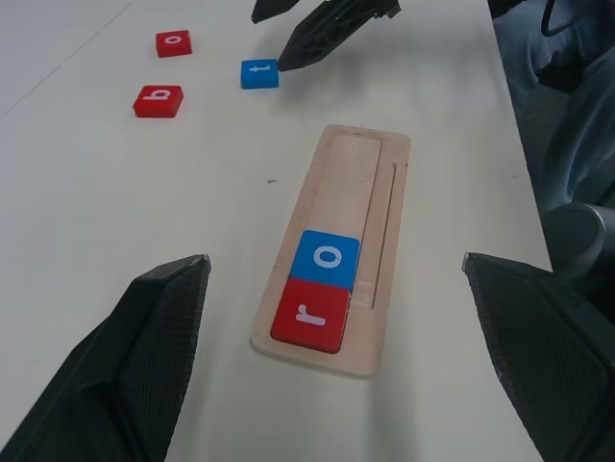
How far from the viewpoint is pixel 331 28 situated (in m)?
0.27

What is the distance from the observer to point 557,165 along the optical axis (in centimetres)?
91.2

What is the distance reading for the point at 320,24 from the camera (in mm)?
264

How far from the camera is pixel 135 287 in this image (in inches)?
2.93

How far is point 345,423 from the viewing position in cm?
16.1

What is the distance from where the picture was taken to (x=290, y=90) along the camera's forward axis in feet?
1.05

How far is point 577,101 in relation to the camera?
2.892 feet

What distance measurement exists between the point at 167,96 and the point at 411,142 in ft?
0.64

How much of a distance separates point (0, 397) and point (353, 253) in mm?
179

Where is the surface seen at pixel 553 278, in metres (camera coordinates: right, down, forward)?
(0.050, 0.010, 0.076)

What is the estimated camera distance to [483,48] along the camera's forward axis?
36.6cm

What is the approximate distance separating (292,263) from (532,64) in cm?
99.1

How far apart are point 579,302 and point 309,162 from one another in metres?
0.21

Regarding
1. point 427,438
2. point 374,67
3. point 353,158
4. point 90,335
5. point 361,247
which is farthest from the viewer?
point 374,67

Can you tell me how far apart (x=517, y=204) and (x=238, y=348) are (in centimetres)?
19.3

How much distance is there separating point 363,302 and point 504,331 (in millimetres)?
110

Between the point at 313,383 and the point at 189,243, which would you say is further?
the point at 189,243

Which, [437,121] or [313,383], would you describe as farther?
[437,121]

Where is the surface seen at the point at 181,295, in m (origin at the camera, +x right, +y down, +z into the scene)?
(-0.028, 0.014, 0.083)

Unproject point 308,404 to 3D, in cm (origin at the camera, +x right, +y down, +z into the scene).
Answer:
(0.0, 7.6, 16.5)

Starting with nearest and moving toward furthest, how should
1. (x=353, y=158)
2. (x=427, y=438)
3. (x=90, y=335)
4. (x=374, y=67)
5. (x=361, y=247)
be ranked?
(x=90, y=335) < (x=427, y=438) < (x=361, y=247) < (x=353, y=158) < (x=374, y=67)

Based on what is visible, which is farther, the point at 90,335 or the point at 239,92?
the point at 239,92

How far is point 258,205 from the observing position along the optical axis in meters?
0.24
